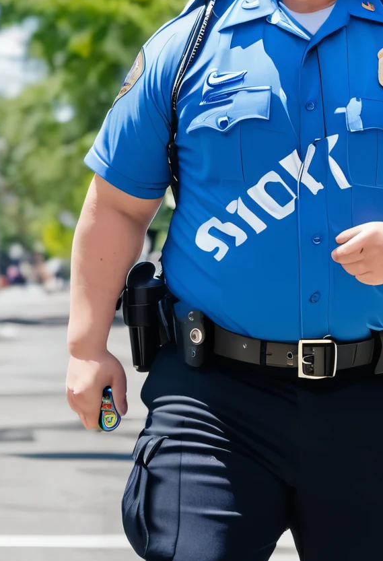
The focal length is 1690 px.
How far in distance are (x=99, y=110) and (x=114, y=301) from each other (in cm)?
3588

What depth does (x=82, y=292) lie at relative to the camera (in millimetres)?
3457

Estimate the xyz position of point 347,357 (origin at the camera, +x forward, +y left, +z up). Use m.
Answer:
(3.27, -0.30, -0.15)

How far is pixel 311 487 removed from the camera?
129 inches

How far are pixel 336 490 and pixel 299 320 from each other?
1.11 ft

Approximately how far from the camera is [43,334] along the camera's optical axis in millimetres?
36716

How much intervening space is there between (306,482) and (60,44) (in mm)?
33599

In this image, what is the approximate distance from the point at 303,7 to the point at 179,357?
736 millimetres

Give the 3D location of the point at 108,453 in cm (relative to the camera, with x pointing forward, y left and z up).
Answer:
(1257, 62, -129)

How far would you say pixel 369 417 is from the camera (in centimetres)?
327

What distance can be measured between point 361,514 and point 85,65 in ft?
109

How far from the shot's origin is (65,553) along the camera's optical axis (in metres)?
8.07

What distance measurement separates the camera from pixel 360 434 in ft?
10.7

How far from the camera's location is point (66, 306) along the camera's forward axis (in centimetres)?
6185

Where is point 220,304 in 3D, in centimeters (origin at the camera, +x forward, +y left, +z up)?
(331, -6, -5)

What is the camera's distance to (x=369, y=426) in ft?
10.7

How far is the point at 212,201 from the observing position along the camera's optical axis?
3322mm

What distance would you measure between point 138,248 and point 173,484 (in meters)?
0.52
